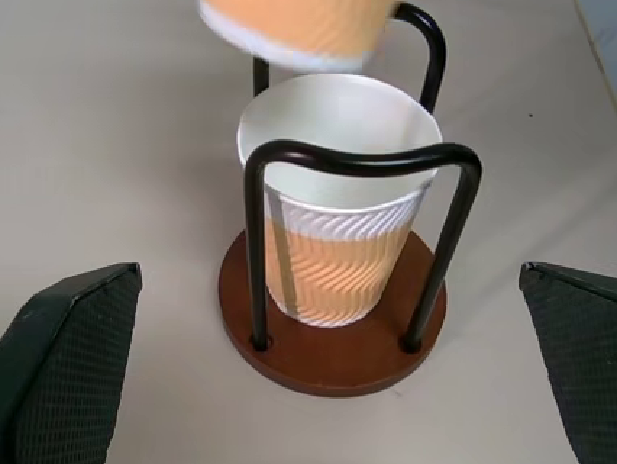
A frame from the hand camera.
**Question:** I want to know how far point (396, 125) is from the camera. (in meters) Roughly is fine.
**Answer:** About 0.22 meters from the camera.

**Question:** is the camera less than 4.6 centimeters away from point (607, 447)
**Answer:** No.

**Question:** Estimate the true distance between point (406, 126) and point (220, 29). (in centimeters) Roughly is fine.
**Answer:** The distance is about 8 centimeters.

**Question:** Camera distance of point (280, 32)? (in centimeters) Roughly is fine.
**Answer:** It's roughly 16 centimeters from the lens.

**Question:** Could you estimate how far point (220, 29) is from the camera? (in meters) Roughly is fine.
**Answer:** That's 0.16 meters.

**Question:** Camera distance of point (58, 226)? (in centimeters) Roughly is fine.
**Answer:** 29 centimeters, roughly.

